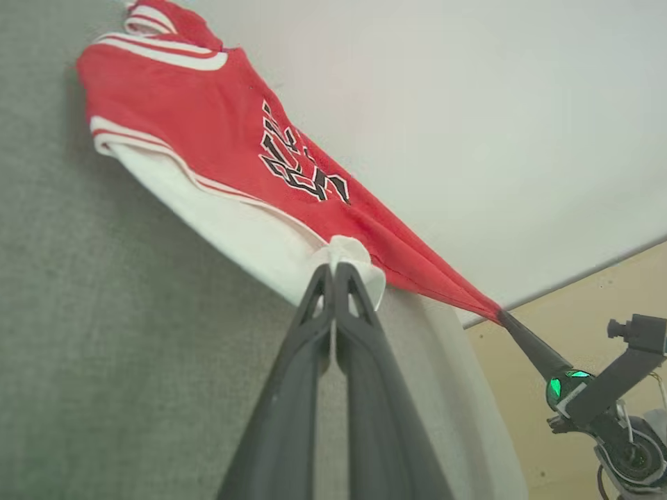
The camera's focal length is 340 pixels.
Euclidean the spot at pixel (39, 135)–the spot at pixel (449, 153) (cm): 63
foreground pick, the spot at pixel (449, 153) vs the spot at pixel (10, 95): spot at pixel (10, 95)
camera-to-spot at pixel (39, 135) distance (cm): 14
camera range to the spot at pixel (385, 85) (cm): 52
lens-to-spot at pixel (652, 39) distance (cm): 54
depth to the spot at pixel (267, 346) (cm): 19
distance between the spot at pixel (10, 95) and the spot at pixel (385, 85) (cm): 48
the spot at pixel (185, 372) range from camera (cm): 14
